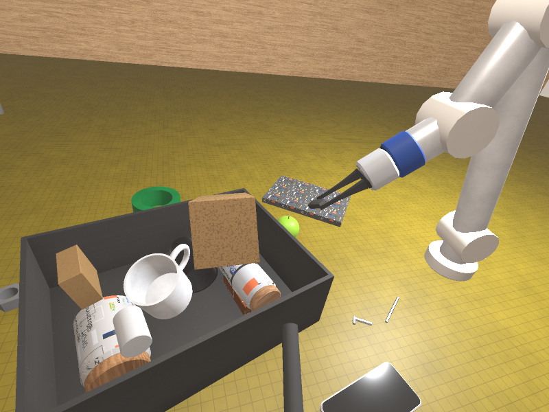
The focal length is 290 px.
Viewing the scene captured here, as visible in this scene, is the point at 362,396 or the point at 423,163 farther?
the point at 423,163

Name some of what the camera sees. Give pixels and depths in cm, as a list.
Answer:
- book (300, 197): 85.6 cm
- nut (8, 294): 49.0 cm
- jar (252, 285): 47.9 cm
- box (78, 277): 37.7 cm

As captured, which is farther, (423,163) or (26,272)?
(423,163)

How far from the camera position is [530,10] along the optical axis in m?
0.382

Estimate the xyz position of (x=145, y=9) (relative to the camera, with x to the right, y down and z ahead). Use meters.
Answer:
(-0.948, -1.449, 2.116)

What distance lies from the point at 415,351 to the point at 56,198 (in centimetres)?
88.2

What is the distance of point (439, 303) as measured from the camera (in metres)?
0.600

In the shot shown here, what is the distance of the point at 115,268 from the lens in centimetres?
57.0

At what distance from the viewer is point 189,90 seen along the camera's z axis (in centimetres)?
180.3

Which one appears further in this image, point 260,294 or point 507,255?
point 507,255

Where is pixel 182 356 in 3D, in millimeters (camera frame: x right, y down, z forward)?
(-109, 179, 341)

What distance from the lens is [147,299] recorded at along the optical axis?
0.479m

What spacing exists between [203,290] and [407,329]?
1.288ft

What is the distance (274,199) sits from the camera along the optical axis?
0.829m

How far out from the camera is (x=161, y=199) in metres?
0.756

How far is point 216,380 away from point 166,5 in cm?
255.5

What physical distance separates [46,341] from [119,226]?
20.0 cm

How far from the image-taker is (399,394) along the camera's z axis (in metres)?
0.432
